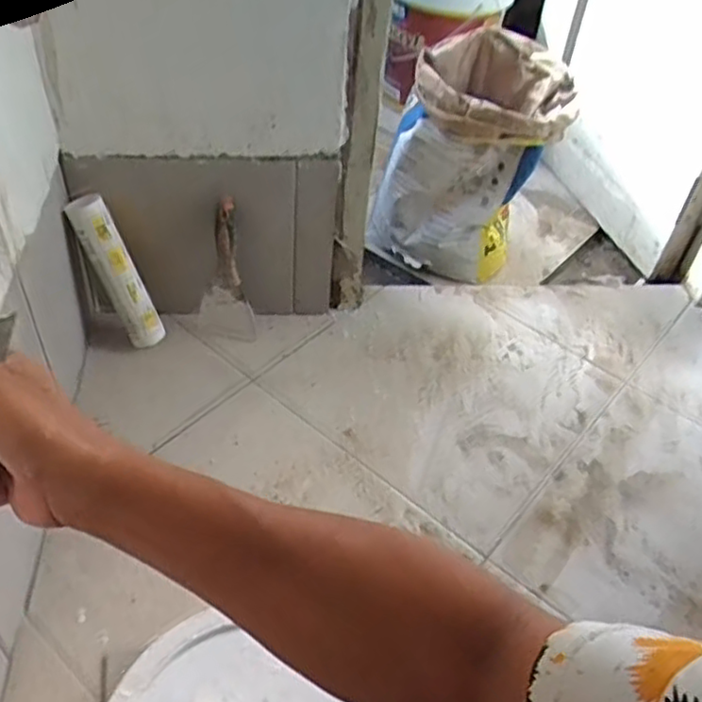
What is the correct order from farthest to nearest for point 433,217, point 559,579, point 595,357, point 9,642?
point 433,217, point 595,357, point 559,579, point 9,642

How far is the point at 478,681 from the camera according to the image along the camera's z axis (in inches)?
13.20

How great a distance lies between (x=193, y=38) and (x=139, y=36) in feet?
0.212

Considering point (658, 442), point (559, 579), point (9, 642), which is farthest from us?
point (658, 442)

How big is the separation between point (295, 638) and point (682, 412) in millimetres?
901

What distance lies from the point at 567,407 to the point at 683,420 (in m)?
0.182

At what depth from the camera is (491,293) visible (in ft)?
4.098

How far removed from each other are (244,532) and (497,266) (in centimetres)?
105.2

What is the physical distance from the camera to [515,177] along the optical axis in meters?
1.177

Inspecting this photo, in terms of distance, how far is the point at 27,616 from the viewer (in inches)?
29.15

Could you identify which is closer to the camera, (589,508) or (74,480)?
(74,480)

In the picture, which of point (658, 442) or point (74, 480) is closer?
point (74, 480)

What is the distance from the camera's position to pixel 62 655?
2.353ft

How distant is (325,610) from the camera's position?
1.166 ft

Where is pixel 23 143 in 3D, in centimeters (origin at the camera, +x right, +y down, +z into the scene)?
(-35.9, -22.6, 75.9)

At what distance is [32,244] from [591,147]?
46.50 inches

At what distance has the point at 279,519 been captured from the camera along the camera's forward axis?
0.367 meters

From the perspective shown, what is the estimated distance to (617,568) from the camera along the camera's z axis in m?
0.870

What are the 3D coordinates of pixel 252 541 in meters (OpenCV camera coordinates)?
(-0.051, 0.098, 0.359)

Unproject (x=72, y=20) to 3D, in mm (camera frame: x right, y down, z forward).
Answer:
(-322, -381, 800)

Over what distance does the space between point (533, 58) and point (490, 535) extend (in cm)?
75.2

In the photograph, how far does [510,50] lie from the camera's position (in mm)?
1134
